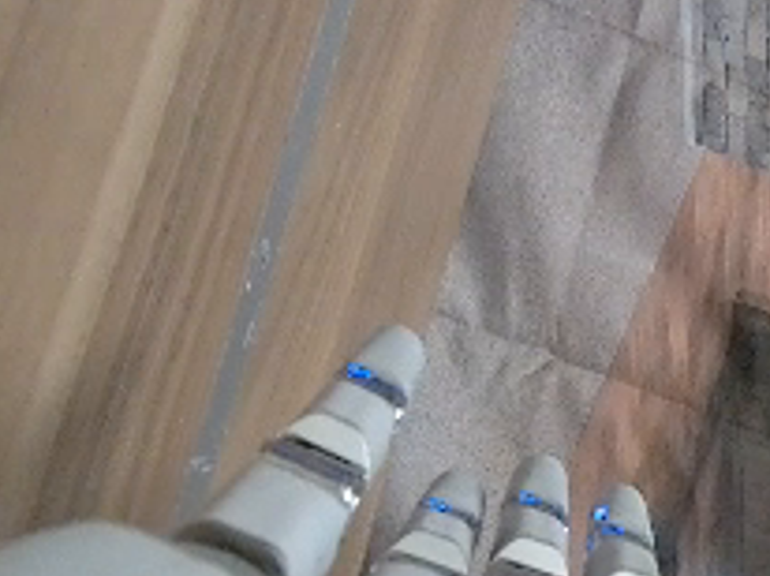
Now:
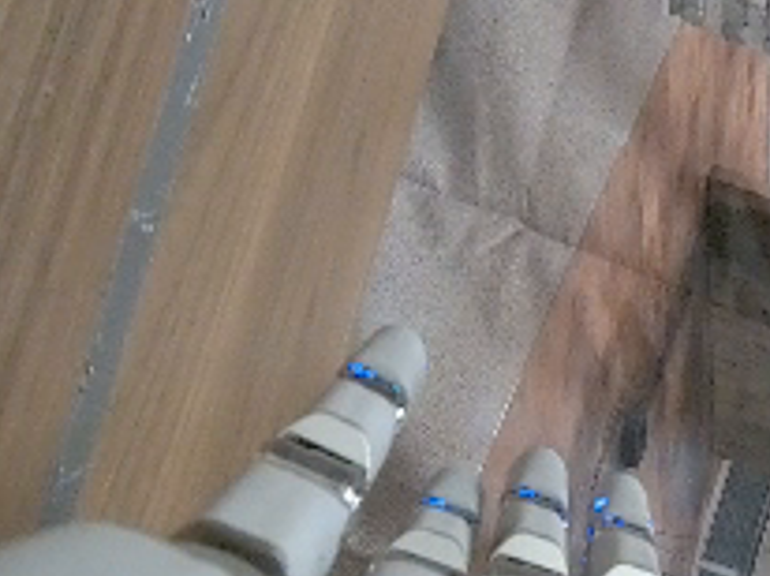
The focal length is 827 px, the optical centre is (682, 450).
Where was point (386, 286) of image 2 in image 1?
[420, 424]
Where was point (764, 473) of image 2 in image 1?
out of view
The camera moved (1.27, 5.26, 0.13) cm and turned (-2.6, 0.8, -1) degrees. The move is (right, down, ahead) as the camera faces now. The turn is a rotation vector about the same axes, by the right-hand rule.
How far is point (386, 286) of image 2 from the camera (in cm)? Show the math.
Same point in image 1: (420, 424)
Lens distortion: small, but non-square pixels can throw off triangulation
Estimated depth ≈ 52.2 cm
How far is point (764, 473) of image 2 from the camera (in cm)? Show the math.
Same point in image 1: out of view, so can't triangulate
Estimated depth ≈ 57.0 cm
